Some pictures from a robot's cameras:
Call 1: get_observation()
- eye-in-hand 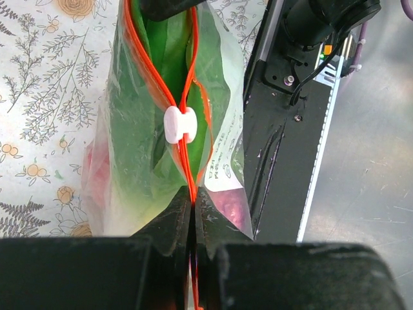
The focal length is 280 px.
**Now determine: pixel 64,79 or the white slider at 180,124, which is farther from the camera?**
pixel 64,79

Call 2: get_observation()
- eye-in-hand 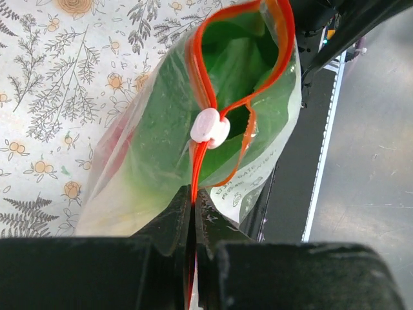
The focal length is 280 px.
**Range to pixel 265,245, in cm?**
3.4

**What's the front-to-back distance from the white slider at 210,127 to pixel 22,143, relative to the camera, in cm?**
17.7

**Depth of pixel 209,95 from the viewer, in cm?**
13.5

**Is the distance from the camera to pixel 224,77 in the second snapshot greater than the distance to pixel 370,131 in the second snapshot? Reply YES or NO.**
NO

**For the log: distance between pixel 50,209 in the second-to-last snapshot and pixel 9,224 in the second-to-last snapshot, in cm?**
4.3

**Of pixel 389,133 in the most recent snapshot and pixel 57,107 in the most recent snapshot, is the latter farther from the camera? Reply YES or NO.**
NO

